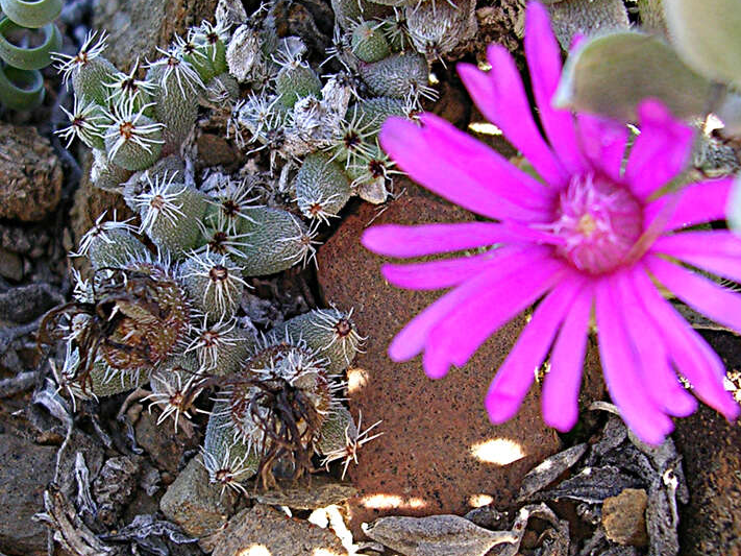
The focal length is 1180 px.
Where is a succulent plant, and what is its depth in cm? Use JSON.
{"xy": [206, 353], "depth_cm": 12.4}
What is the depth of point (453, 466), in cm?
13.0
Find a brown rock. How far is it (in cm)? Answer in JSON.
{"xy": [418, 401], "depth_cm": 13.3}
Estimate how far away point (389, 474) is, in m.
0.13
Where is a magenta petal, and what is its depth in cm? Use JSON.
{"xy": [547, 87], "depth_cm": 9.5}
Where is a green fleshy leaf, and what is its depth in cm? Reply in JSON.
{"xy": [628, 78], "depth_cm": 9.5}
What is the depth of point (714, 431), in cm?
12.3
